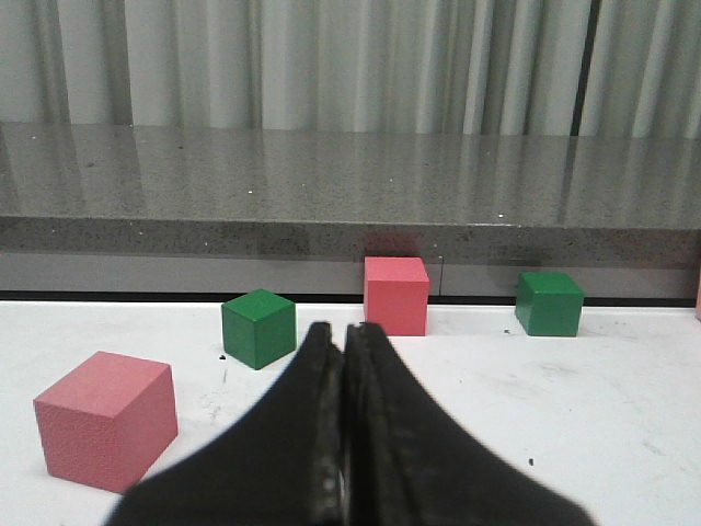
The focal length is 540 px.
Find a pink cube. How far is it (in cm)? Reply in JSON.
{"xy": [105, 419], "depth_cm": 31.9}
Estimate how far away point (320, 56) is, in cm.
115.0
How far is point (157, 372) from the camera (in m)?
0.361
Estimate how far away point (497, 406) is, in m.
0.430
